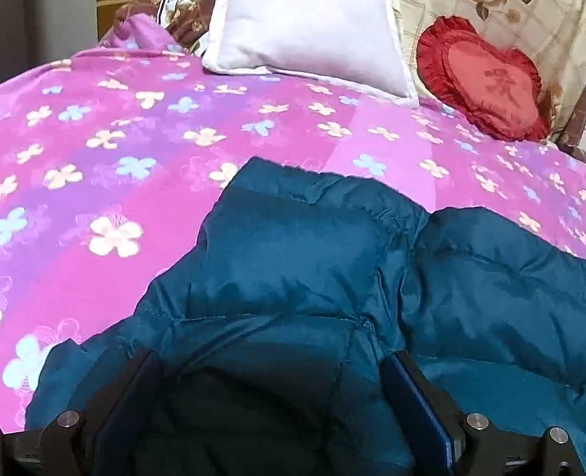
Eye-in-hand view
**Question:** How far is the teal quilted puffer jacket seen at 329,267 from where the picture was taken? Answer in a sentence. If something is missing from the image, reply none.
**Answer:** The depth of the teal quilted puffer jacket seen at 329,267 is 12.6 centimeters.

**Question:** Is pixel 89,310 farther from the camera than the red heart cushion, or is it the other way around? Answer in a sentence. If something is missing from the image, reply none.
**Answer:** Of the pair pixel 89,310 and the red heart cushion, the one farther out is the red heart cushion.

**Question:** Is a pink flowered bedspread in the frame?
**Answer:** Yes

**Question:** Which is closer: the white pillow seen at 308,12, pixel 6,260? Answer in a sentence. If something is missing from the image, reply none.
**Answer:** The white pillow seen at 308,12 and pixel 6,260 differ in depth, and the closer of them is pixel 6,260.

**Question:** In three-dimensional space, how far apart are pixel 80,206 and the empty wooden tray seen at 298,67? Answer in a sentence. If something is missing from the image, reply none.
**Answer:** none

